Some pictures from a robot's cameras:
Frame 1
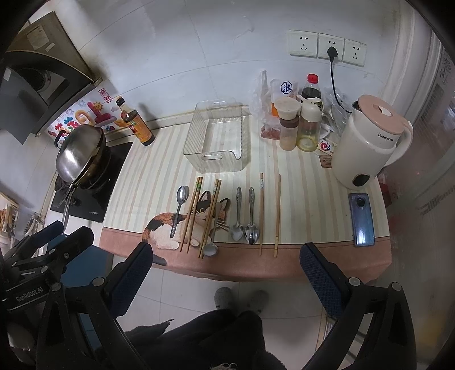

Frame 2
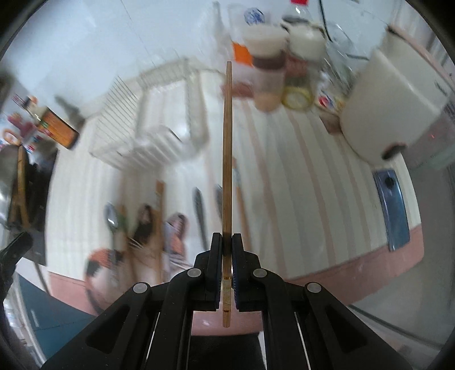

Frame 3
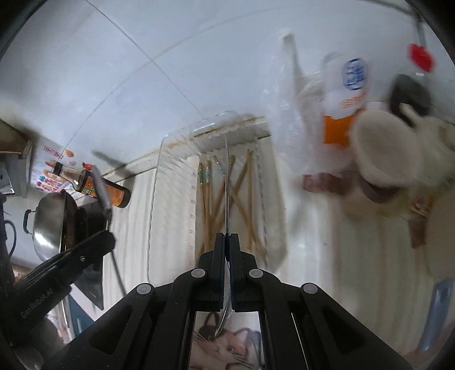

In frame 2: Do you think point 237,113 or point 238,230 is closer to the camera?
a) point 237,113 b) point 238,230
b) point 238,230
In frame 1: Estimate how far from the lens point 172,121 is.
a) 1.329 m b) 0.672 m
b) 0.672 m
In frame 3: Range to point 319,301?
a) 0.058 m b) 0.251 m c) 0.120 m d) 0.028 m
a) 0.058 m
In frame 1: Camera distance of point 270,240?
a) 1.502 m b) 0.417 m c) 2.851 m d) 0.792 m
b) 0.417 m
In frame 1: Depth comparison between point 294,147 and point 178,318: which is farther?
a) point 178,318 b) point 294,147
a) point 178,318
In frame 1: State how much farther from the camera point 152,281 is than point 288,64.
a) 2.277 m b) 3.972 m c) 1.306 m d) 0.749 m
d) 0.749 m
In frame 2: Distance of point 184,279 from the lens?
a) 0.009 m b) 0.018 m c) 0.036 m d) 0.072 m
d) 0.072 m
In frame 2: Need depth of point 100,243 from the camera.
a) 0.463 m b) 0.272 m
b) 0.272 m
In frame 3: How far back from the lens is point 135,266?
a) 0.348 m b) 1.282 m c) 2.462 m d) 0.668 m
a) 0.348 m
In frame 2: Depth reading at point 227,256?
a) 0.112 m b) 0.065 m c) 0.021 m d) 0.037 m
a) 0.112 m
